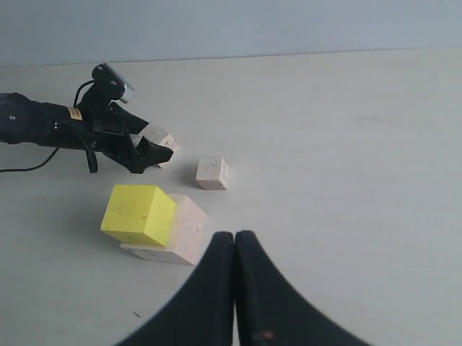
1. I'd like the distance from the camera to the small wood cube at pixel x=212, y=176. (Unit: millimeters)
The camera is 535 mm from the small wood cube at pixel x=212, y=176.
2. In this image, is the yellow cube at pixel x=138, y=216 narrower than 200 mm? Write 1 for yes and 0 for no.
1
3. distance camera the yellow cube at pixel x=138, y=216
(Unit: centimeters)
Maybe 41.8 cm.
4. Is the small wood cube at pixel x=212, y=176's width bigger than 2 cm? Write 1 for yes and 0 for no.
1
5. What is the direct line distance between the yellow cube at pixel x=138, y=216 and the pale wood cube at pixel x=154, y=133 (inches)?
About 8.4 in, straight-line.
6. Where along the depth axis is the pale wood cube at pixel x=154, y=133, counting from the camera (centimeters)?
The depth is 60.0 cm.
